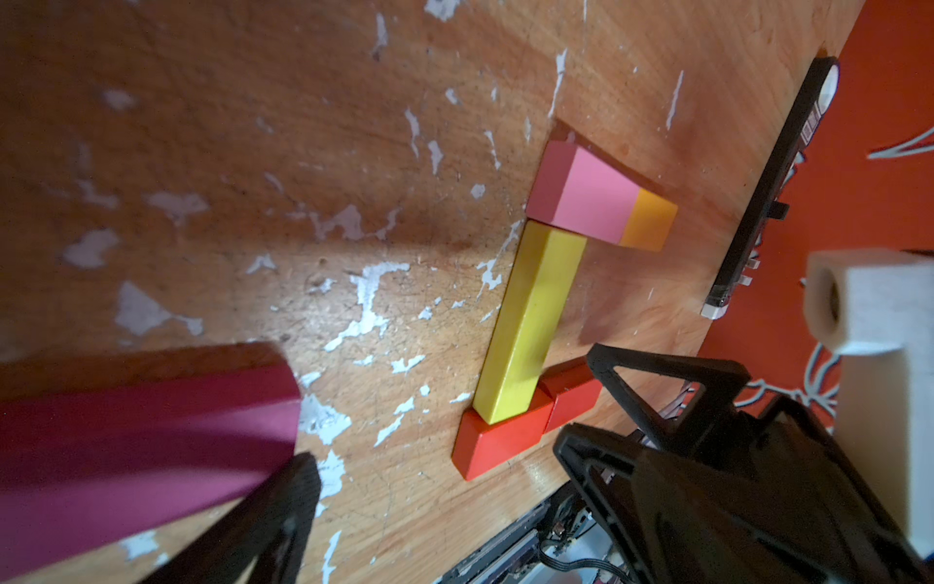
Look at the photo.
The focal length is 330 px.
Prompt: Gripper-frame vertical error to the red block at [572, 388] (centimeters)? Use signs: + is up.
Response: -5.8

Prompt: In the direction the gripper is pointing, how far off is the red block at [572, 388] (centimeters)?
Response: 9.1

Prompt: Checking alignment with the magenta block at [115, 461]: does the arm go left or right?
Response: left

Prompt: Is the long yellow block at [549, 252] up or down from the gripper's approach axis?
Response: up

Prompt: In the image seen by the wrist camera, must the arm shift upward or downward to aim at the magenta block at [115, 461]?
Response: up

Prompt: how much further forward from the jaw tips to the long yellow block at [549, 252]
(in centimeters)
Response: 6.2

